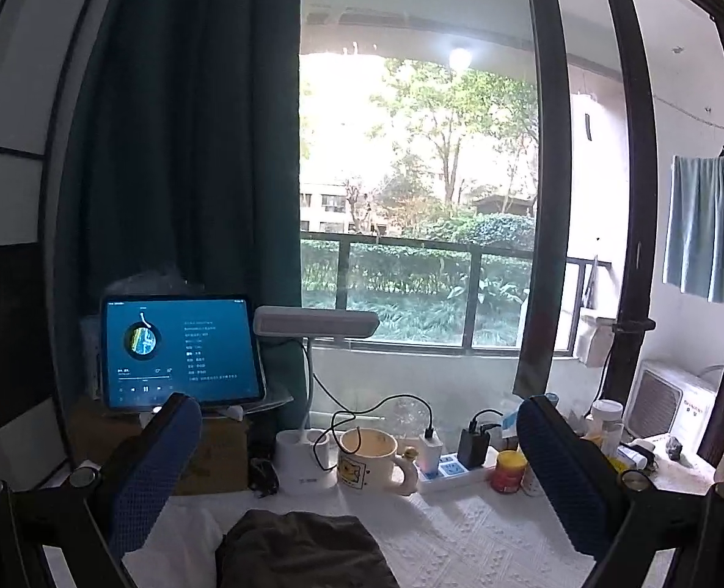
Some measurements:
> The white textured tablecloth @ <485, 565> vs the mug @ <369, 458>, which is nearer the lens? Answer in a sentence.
Of the white textured tablecloth @ <485, 565> and the mug @ <369, 458>, the camera is closer to the white textured tablecloth.
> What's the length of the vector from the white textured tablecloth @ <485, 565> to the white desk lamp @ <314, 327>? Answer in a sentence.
The distance from the white textured tablecloth @ <485, 565> to the white desk lamp @ <314, 327> is 38.3cm.
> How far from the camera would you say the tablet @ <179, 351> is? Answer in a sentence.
The estimated depth of the tablet @ <179, 351> from the camera is 46.1cm.
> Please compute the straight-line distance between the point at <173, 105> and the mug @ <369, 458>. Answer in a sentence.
Measured point to point, the point at <173, 105> and the mug @ <369, 458> are 59.4cm apart.
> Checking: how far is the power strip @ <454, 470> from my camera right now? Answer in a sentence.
The camera's distance to the power strip @ <454, 470> comes out to 56.4cm.
